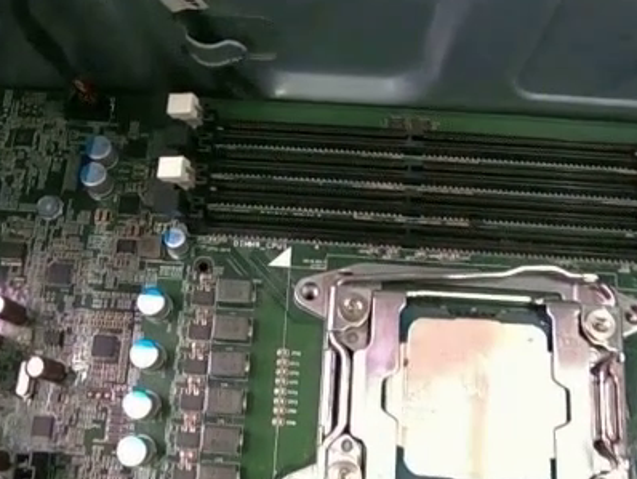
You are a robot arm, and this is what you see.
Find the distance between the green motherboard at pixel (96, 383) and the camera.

Along the camera's viewing axis, the green motherboard at pixel (96, 383) is 7.0 in out.

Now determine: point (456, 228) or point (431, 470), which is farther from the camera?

Seen from the camera, of point (456, 228) and point (431, 470) the further one is point (456, 228).

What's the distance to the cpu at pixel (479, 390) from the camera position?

The cpu at pixel (479, 390) is at a depth of 6.8 in.

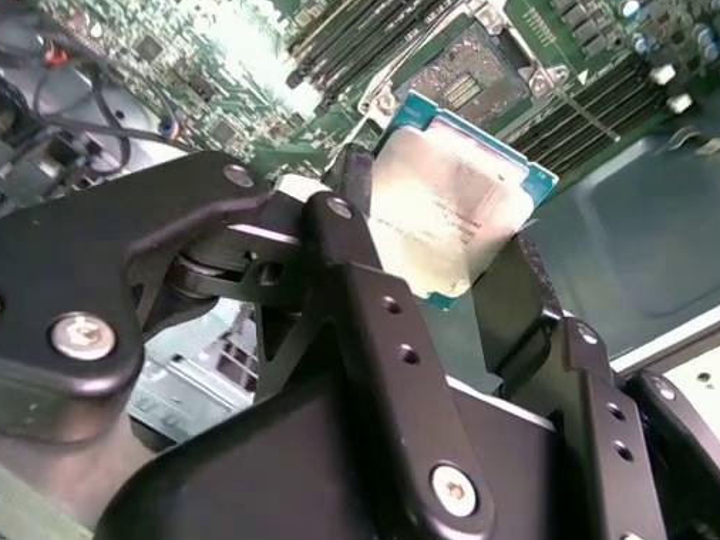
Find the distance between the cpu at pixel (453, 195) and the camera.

Along the camera's viewing axis, the cpu at pixel (453, 195) is 5.8 in out.

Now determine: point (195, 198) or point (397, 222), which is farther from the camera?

Seen from the camera, of point (195, 198) and point (397, 222) the further one is point (397, 222).

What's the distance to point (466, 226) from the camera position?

Point (466, 226) is at a depth of 6.0 in.

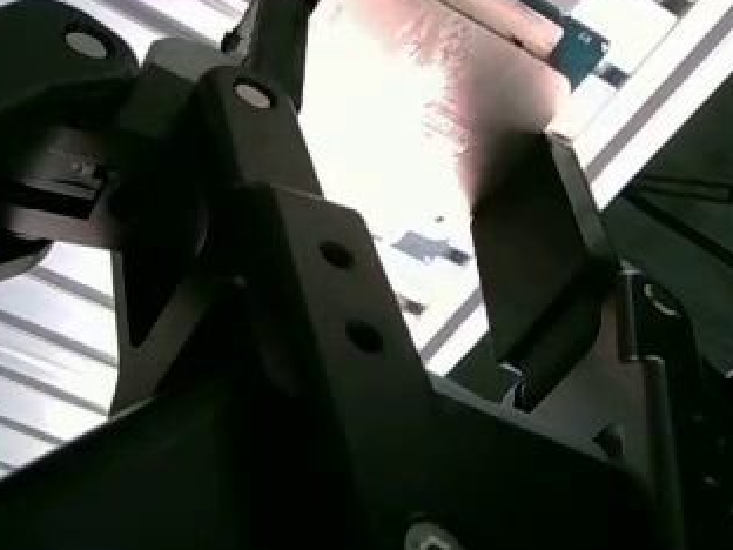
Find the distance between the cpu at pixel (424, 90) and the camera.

Along the camera's viewing axis, the cpu at pixel (424, 90) is 5.8 in out.

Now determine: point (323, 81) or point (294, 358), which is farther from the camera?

Seen from the camera, of point (323, 81) and point (294, 358) the further one is point (323, 81).

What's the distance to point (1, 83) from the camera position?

Point (1, 83) is at a depth of 3.6 in.

